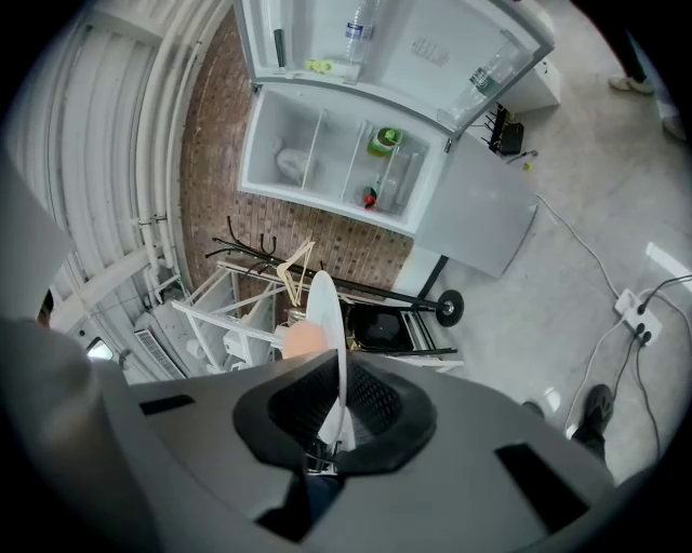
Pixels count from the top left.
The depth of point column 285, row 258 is 1394 millimetres.
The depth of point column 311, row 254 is 1374 millimetres.
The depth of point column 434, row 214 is 599 millimetres.
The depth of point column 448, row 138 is 493 millimetres.
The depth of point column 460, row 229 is 625 millimetres.
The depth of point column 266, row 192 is 624 millimetres.
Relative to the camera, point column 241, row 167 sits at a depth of 564 millimetres.
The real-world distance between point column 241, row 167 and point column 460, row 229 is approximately 993 millimetres.
